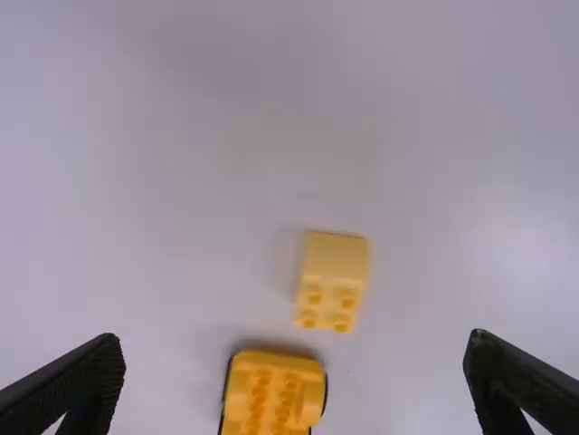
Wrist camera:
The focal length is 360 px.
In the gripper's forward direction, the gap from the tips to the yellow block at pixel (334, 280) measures 0.068 metres.
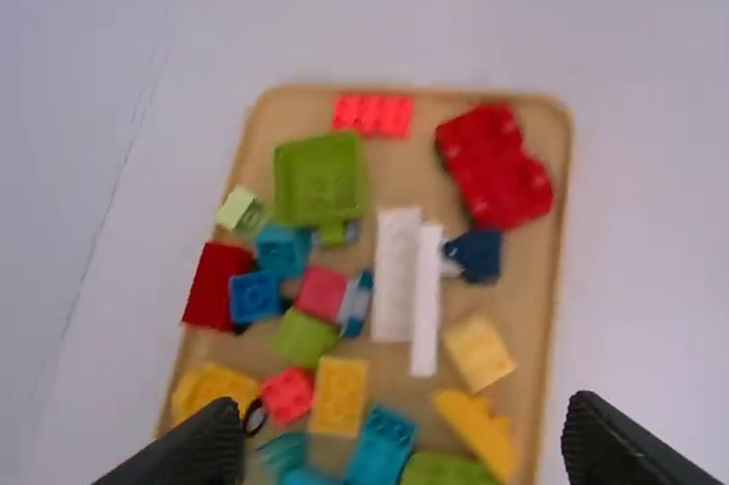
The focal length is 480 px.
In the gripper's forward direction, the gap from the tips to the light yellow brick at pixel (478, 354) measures 0.178 metres.
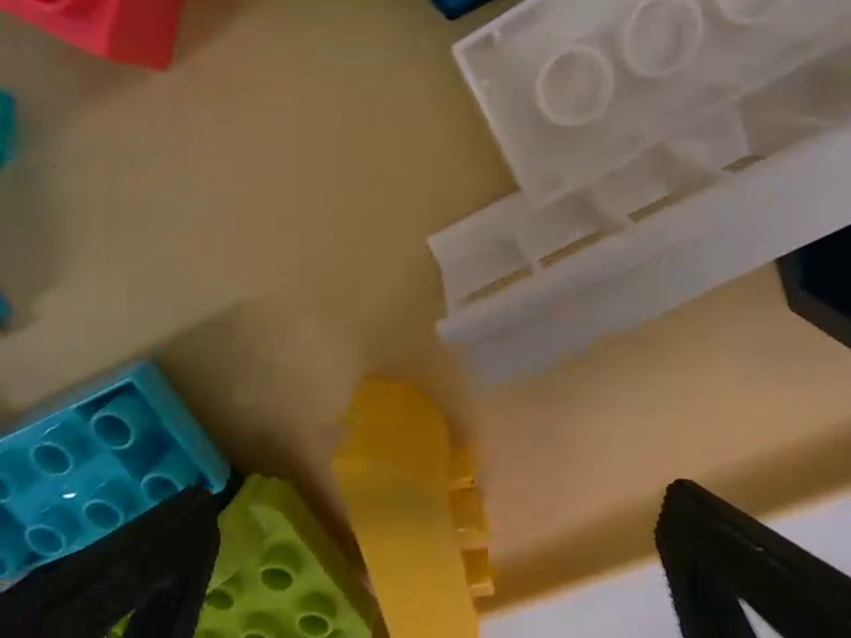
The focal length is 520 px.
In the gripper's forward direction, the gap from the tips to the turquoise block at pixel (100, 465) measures 0.018 metres.
